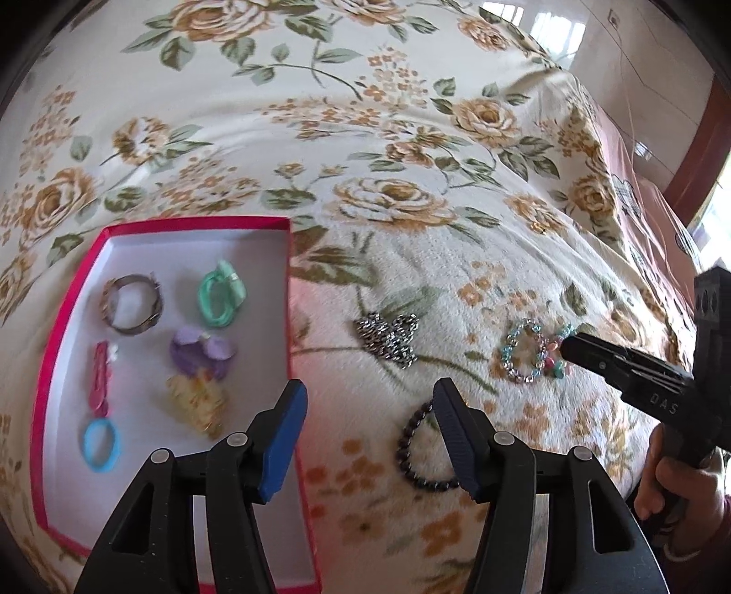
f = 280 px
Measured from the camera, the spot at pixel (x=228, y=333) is 20.8 centimeters away.
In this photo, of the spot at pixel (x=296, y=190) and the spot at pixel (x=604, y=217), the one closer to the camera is the spot at pixel (x=296, y=190).
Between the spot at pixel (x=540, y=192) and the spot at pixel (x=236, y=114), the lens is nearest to the spot at pixel (x=236, y=114).
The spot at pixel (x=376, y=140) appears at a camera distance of 44.1 centimeters.
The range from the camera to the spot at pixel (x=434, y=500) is 16.2 centimeters.
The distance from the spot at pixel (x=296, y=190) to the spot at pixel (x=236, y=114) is 23.4 centimeters.
